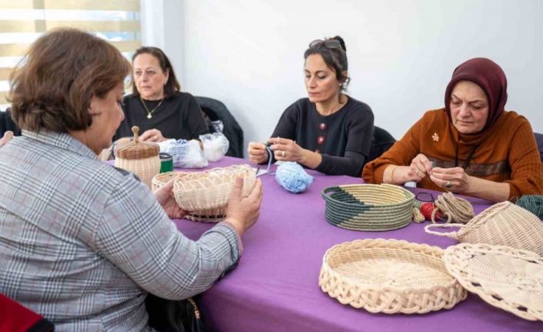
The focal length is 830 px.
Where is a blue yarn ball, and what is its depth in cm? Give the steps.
Pixel: (293, 177)
Edges: (277, 169), (308, 186)
Apparent size = √((308 − 277)² + (186 − 169)²) = 35 px
Physical size ≈ 12.2 cm
Depth = focal length × physical size / apparent size = 830 × 12.2 / 35 = 289.3 cm
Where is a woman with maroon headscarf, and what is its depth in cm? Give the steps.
Pixel: (467, 142)
Edges: (362, 173), (528, 125)
Apparent size = √((528 − 362)² + (173 − 125)²) = 173 px
Physical size ≈ 61.1 cm
Depth = focal length × physical size / apparent size = 830 × 61.1 / 173 = 293.1 cm
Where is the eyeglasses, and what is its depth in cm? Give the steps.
Pixel: (325, 44)
Edges: (309, 43), (341, 44)
Apparent size = √((341 − 309)² + (44 − 43)²) = 32 px
Physical size ≈ 13.2 cm
Depth = focal length × physical size / apparent size = 830 × 13.2 / 32 = 342.4 cm
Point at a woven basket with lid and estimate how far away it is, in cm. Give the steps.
Pixel: (138, 157)
Edges: (123, 142), (154, 175)
Apparent size = √((154 − 123)² + (175 − 142)²) = 45 px
Physical size ≈ 15.2 cm
Depth = focal length × physical size / apparent size = 830 × 15.2 / 45 = 280.4 cm
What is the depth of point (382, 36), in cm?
425.0
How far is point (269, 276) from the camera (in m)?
2.202
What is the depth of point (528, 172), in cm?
284.0
